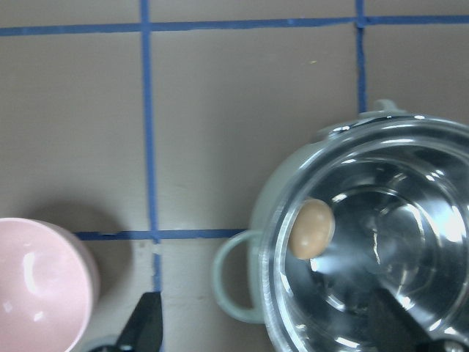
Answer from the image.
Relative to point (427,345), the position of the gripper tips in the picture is higher.
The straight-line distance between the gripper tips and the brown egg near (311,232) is 18.3 cm.
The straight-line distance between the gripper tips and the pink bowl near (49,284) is 33.6 cm.
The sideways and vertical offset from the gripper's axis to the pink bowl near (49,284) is 23.1 cm left and 9.2 cm down.
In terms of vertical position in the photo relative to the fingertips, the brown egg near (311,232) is further up.
